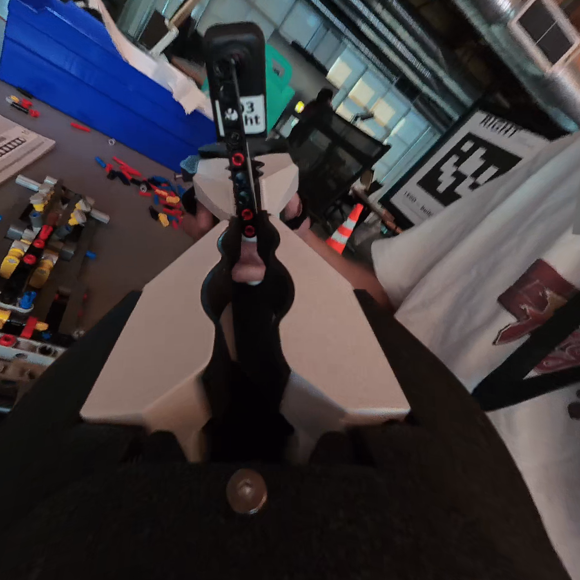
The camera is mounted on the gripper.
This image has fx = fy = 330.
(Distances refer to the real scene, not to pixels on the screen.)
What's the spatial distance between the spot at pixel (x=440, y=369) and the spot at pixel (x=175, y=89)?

471 mm

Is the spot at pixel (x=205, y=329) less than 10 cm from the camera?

Yes

